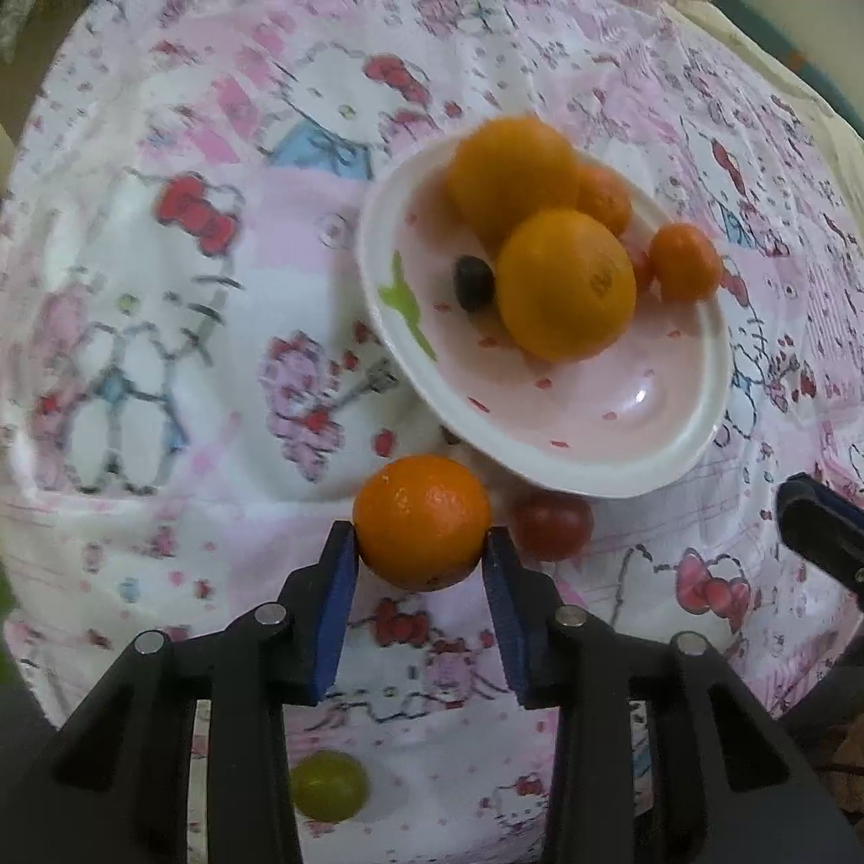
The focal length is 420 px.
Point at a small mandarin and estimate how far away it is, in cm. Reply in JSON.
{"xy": [421, 520], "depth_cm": 10.8}
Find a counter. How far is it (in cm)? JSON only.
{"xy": [147, 337], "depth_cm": 12.5}
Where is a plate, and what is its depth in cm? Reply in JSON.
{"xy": [550, 475], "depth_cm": 14.2}
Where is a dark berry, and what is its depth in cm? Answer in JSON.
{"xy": [473, 283], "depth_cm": 16.5}
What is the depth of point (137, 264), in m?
0.12
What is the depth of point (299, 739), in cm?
11.9
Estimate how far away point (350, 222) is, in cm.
16.5
